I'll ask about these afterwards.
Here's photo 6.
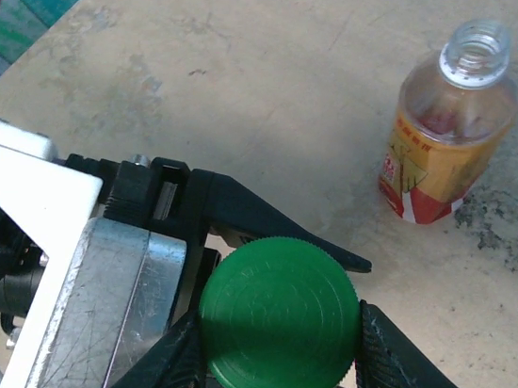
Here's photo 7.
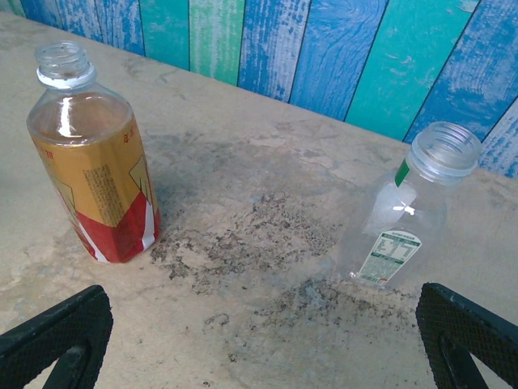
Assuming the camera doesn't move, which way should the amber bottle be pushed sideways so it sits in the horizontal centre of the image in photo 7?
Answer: Right
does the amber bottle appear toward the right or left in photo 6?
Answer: Right
